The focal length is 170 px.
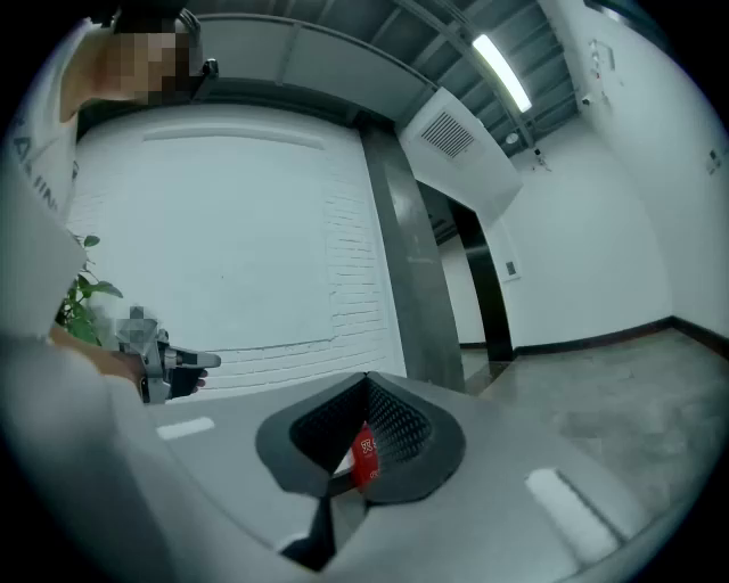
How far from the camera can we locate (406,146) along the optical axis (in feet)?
4.864

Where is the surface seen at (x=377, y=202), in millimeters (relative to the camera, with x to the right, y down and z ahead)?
(97, -716, 1329)

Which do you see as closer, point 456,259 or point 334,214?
point 334,214

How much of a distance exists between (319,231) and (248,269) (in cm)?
49.9

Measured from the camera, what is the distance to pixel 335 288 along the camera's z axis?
1048 millimetres

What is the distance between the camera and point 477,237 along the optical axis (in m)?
2.528

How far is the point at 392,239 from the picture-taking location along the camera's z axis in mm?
1188

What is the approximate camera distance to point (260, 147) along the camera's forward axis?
1014 mm

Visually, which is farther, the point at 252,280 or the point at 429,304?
the point at 429,304

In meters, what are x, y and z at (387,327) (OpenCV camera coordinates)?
(0.150, 0.263, 1.152)

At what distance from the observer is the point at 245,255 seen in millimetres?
836

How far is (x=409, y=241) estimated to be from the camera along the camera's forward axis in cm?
112.8

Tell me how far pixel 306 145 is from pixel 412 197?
1060 millimetres

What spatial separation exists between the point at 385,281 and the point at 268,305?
2.536 feet

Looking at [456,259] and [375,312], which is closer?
[375,312]

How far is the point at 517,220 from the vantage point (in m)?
2.041

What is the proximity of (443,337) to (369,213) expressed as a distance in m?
1.092

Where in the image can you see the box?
[366,458]
